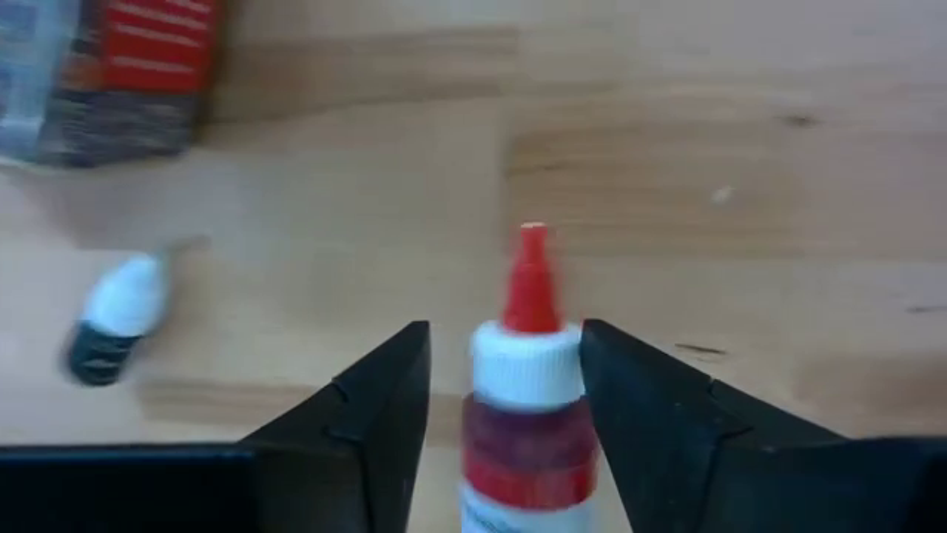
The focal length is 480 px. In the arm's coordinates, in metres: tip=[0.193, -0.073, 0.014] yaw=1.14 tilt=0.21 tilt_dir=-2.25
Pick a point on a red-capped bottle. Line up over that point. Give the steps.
Red-capped bottle: pixel (521, 388)
Going straight down, the gripper lands at: (518, 347)
Error right in the picture ~ 0.002 m
Error up in the picture ~ -0.006 m
Picture right, in the arm's axes = (cos(yaw), sin(yaw)) = (cos(1.14), sin(1.14)) = (0.418, 0.909)
Picture up, in the arm's axes = (-sin(yaw), cos(yaw)) = (-0.909, 0.418)
Move = error right * picture right + error up * picture up = 0.002 * (0.418, 0.909) + (-0.006) * (-0.909, 0.418) = (0.006, -0.001) m
Goal = tip + move = (0.193, -0.073) + (0.006, -0.001) = (0.199, -0.074) m
Length of the move = sqrt(0.006**2 + (-0.001)**2) = 0.006 m
Lined up before moving (within 0.02 m)? 0.006 < 0.02, so yes
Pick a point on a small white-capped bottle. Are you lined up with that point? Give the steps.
Small white-capped bottle: pixel (113, 317)
Going straight down, the gripper lands at: (518, 347)
Error right in the picture ~ -0.117 m
Error up in the picture ~ -0.004 m
Picture right, in the arm's axes = (cos(yaw), sin(yaw)) = (cos(1.14), sin(1.14)) = (0.418, 0.909)
Picture up, in the arm's axes = (-sin(yaw), cos(yaw)) = (-0.909, 0.418)
Move = error right * picture right + error up * picture up = -0.117 * (0.418, 0.909) + (-0.004) * (-0.909, 0.418) = (-0.045, -0.108) m
Goal = tip + move = (0.193, -0.073) + (-0.045, -0.108) = (0.148, -0.181) m
Length of the move = sqrt((-0.045)**2 + (-0.108)**2) = 0.117 m
Lined up (within 0.02 m)? 0.117 >= 0.02, so no
